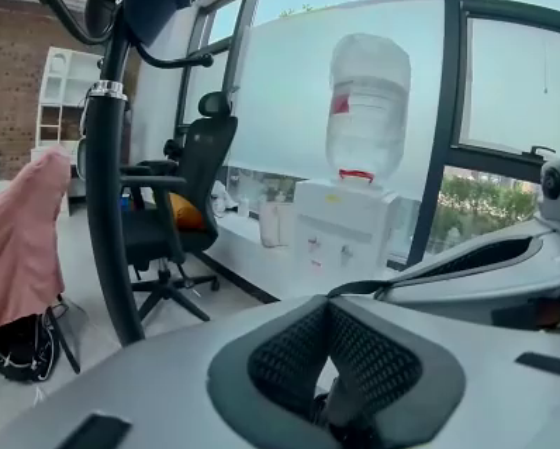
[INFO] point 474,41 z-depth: 51.2 centimeters
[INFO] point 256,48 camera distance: 146.0 centimeters
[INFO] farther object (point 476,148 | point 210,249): point 210,249
